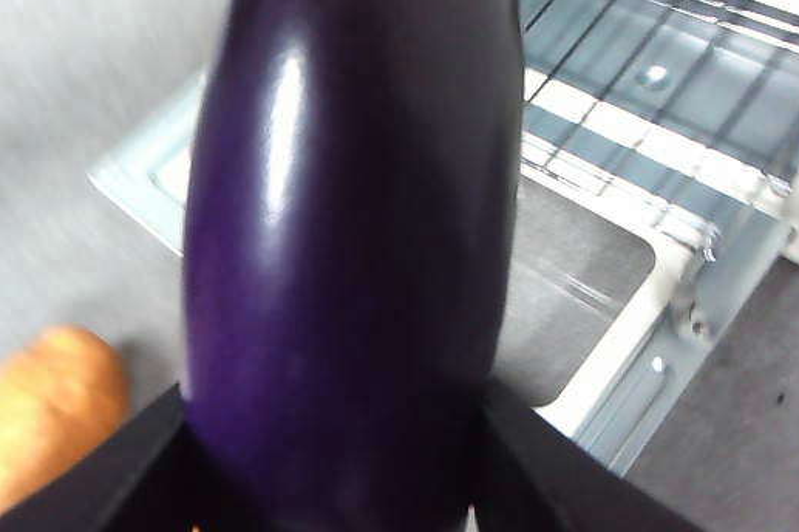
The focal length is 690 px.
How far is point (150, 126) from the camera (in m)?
0.458
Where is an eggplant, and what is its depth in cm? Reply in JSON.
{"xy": [356, 172], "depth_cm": 7.7}
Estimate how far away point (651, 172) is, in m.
0.315
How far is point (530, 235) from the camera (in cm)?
34.7
